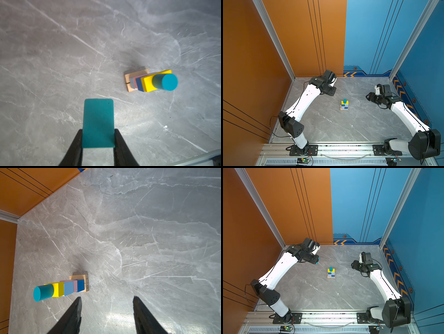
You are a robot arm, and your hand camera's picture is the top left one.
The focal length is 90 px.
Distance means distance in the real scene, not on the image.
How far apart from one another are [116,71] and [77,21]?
0.189 meters

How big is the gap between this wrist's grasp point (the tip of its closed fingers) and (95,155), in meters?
0.281

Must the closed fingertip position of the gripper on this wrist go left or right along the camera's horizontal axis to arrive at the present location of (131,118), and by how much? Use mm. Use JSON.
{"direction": "right", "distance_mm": 78}

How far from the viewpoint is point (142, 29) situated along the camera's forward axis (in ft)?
1.013

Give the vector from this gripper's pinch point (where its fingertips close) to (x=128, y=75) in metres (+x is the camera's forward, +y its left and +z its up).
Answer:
(0.201, -0.067, 0.072)

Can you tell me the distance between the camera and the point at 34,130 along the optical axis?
27.2cm

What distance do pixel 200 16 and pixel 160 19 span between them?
0.129m

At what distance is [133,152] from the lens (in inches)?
12.91

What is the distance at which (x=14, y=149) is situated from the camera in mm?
265

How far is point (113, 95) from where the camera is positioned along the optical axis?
1.004ft

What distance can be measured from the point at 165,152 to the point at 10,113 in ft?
1.728

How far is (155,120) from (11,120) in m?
0.466

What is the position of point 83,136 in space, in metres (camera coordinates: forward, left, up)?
(0.082, 0.025, -0.046)

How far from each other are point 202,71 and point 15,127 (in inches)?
24.87

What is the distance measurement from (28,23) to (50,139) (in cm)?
34.6

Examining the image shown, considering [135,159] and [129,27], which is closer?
[129,27]

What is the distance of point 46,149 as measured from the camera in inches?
11.09

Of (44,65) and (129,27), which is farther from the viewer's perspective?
(129,27)

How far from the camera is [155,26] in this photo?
0.315m

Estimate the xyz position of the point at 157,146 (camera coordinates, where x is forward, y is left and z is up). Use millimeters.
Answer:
(340, -154, -199)

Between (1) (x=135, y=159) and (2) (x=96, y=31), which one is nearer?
(2) (x=96, y=31)

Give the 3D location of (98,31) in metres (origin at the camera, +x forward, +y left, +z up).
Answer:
(0.287, 0.040, 0.153)

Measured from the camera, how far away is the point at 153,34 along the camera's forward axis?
31.5 cm

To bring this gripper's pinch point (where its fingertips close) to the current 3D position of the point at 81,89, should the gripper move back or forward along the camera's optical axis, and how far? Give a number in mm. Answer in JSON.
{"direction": "forward", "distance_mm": 194}

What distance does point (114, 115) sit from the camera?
311 millimetres
